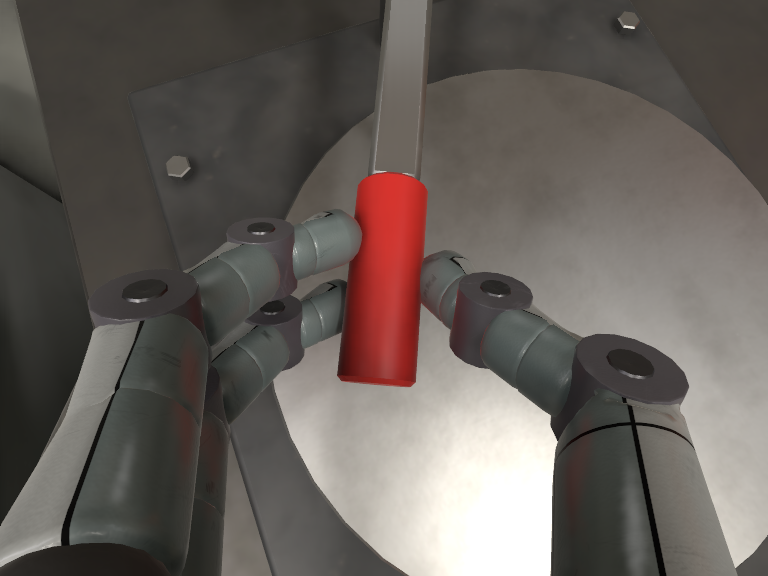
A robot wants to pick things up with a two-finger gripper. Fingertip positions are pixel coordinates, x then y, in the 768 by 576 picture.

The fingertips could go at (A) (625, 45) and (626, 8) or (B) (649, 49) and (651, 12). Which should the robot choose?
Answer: A

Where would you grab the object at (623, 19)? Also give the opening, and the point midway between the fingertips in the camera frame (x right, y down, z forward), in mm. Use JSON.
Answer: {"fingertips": [[602, 13], [647, 39]], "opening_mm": 37, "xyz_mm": [171, -186, 299]}

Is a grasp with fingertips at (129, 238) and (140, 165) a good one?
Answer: No

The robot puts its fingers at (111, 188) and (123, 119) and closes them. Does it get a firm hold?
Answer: No

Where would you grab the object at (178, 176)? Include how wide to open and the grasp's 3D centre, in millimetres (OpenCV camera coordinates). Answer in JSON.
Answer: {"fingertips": [[155, 189], [207, 153]], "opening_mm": 38, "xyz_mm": [-124, -72, 259]}

